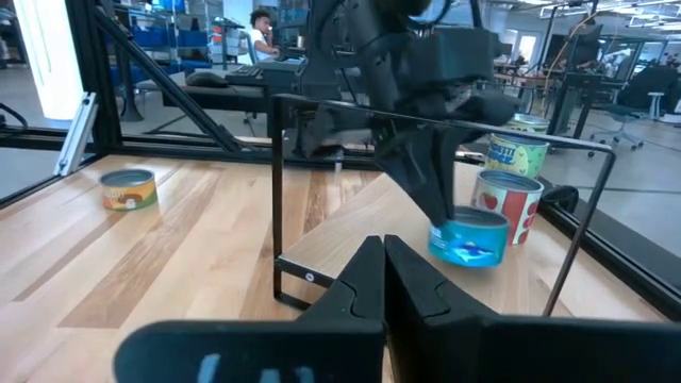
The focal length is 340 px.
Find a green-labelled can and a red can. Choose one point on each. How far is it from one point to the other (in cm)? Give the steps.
Green-labelled can: pixel (519, 154), depth ≈ 39.2 cm
Red can: pixel (514, 202), depth ≈ 33.1 cm
Difference in the image plane ≈ 6.5 cm
Depth difference = 39.2 - 33.1 = 6.1 cm
Straight-line distance = sqrt(difference in the image plane^2 + depth difference^2) = sqrt(6.5^2 + 6.1^2) = 8.9 cm
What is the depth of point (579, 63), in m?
3.776
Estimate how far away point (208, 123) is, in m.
0.612
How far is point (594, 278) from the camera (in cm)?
37.9
